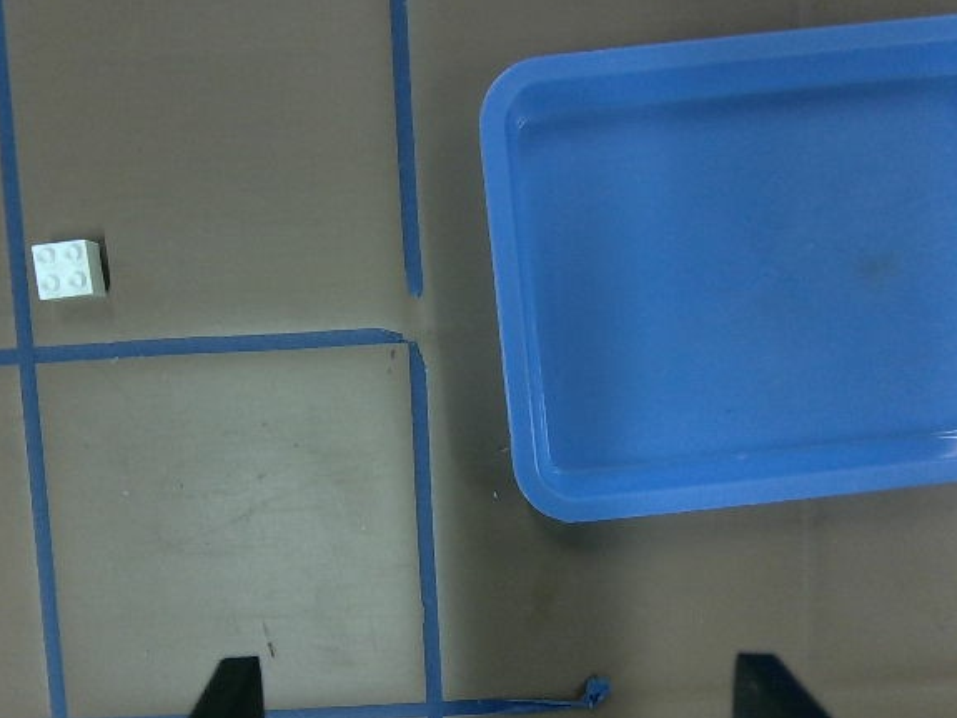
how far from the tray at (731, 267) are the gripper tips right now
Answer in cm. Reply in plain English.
Straight-line range from the fingertips to the tray at (731, 267): 37.4 cm.
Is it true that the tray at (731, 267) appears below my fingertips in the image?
No.
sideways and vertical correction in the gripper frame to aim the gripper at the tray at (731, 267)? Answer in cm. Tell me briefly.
Move 16.1 cm right and 9.4 cm up.
